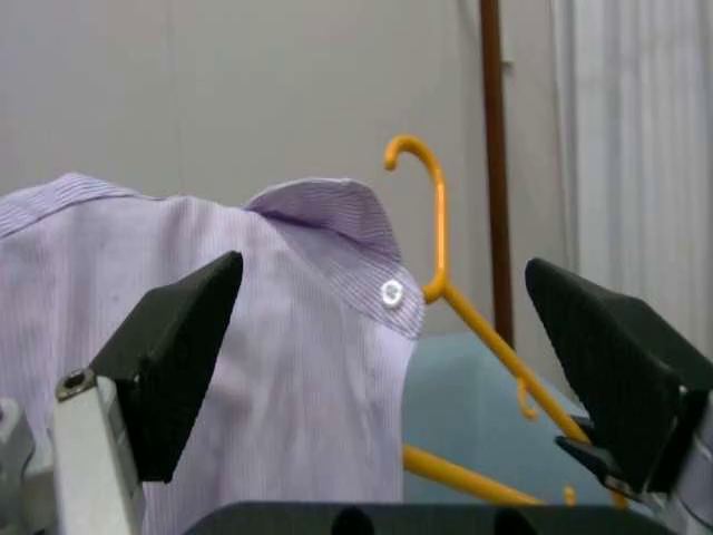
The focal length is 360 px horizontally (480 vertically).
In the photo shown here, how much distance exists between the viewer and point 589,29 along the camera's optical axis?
1038 mm

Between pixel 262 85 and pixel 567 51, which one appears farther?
pixel 567 51

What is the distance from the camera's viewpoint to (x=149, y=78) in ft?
1.96

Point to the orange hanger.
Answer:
(439, 239)

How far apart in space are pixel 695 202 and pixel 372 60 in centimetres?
84.4

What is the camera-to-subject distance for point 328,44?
76.4cm

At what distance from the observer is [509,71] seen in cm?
102.7

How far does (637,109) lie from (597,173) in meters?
0.15

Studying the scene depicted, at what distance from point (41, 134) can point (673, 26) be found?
135.4 centimetres

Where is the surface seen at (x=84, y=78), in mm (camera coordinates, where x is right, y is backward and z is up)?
(-410, -549, 219)

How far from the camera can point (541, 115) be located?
109.3 centimetres

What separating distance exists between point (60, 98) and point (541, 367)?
4.068ft

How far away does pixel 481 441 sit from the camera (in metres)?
0.77

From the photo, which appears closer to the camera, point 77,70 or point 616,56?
point 77,70

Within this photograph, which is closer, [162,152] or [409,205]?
[162,152]

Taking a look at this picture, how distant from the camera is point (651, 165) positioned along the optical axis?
95.0 centimetres

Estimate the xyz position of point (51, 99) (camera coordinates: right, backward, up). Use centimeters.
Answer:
(-44.2, -52.9, 18.7)

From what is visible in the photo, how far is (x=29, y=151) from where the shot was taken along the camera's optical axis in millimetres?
517
